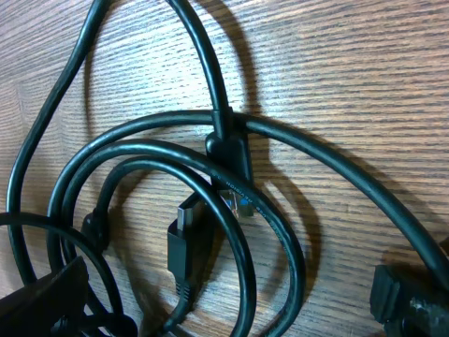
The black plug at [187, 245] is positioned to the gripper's left.
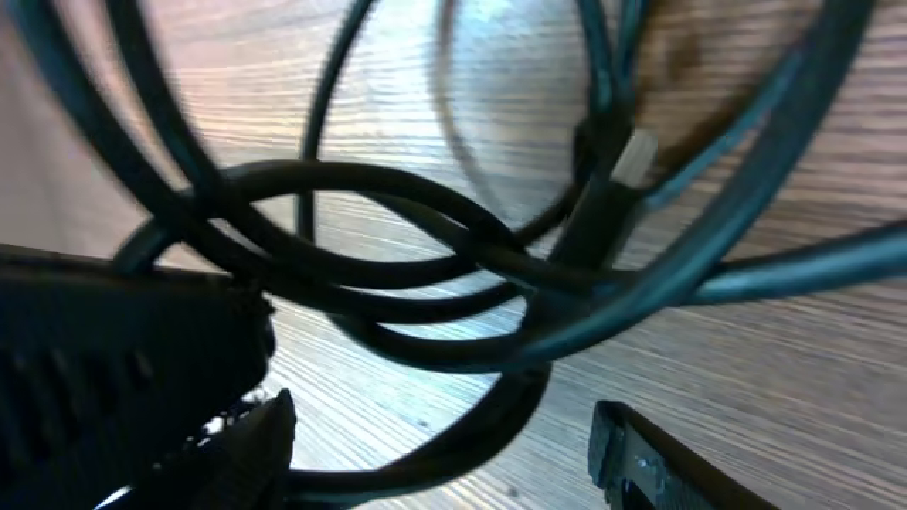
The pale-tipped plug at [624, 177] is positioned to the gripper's right.
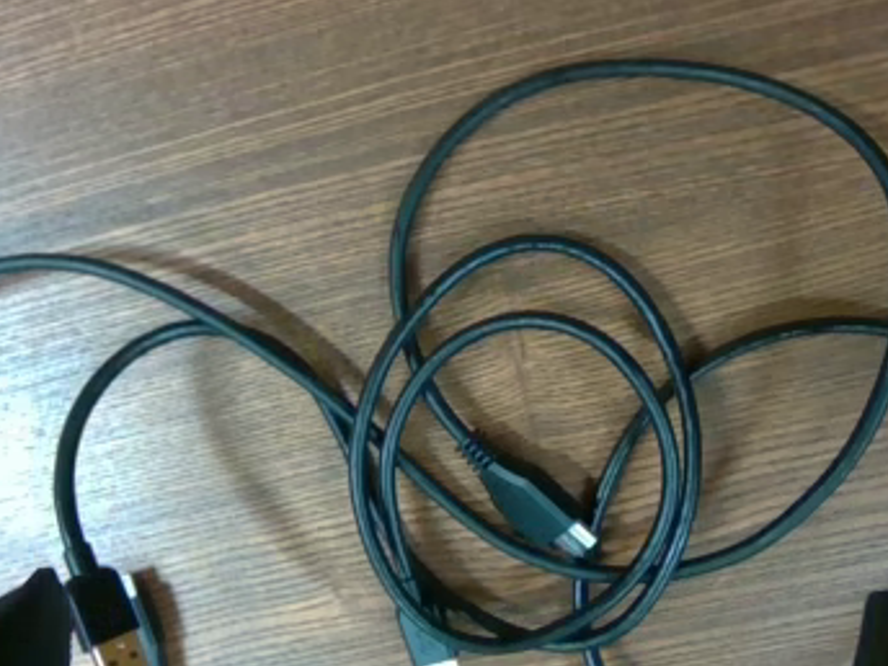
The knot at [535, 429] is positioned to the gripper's right.
